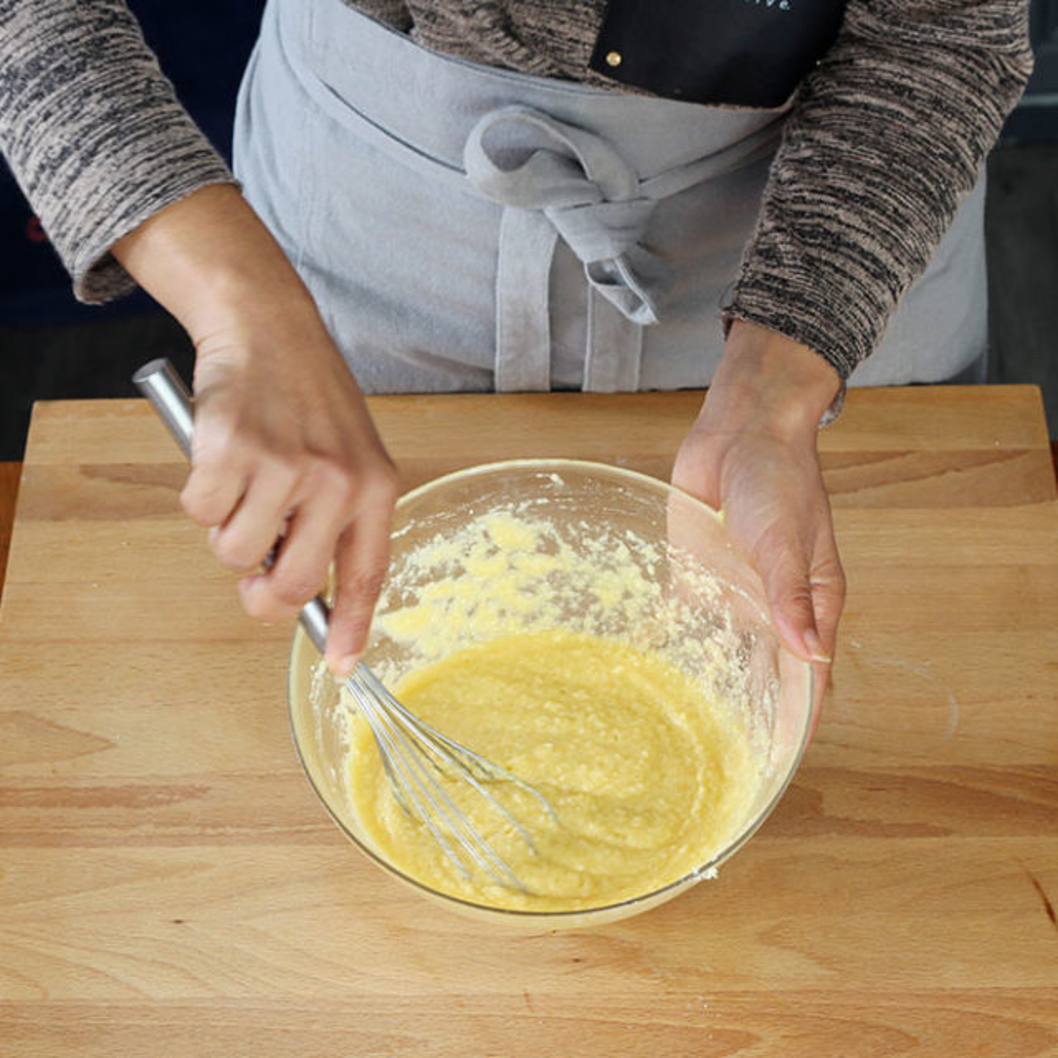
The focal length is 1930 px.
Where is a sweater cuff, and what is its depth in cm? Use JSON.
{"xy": [101, 238], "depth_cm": 91.1}
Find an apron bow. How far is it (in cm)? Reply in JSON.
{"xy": [592, 228], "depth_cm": 106.8}
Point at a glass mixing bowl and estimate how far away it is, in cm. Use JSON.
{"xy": [645, 614], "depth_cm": 103.9}
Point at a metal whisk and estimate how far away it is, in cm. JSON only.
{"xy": [386, 716], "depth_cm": 93.3}
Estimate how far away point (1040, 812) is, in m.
0.954
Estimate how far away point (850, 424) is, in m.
1.099
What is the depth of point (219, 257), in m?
0.887
